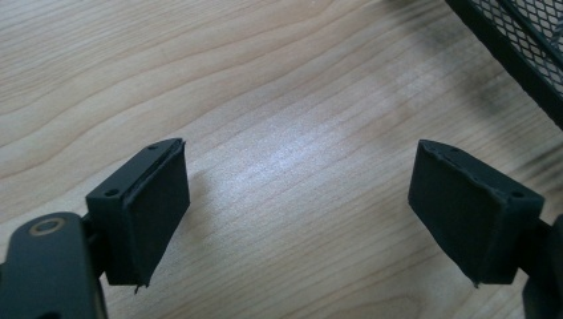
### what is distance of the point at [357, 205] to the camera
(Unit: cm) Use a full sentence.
Looking through the camera, the point at [357, 205] is about 11.0 cm away.

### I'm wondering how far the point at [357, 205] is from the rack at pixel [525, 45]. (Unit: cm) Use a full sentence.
As the crow flies, the rack at pixel [525, 45] to the point at [357, 205] is 7.4 cm.

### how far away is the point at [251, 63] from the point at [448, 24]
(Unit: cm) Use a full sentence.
Measured in 3D, the distance from the point at [448, 24] to the point at [251, 63] is 9.8 cm.

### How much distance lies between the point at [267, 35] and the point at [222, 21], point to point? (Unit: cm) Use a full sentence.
Going straight from the point at [267, 35] to the point at [222, 21] covers 2.2 cm.

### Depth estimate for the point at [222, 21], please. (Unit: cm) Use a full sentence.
Along the camera's viewing axis, the point at [222, 21] is 13.4 cm out.

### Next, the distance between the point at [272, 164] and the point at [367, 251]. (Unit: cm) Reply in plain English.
Straight-line distance, the point at [272, 164] to the point at [367, 251]: 4.8 cm.

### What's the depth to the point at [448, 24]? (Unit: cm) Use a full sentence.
Measured from the camera, the point at [448, 24] is 13.9 cm away.

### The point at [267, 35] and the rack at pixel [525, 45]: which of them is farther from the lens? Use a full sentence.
Comparing the rack at pixel [525, 45] and the point at [267, 35], the more distant object is the point at [267, 35].

